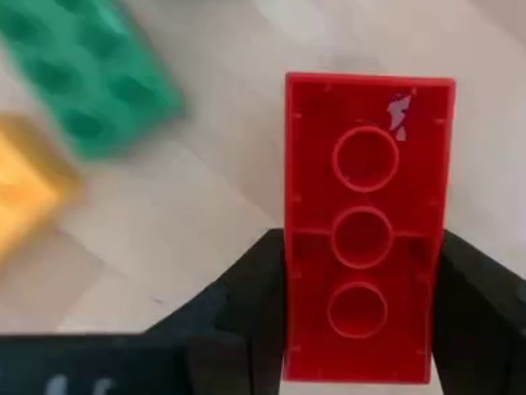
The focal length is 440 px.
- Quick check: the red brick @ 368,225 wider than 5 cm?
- No.
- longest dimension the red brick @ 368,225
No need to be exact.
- 6 cm.
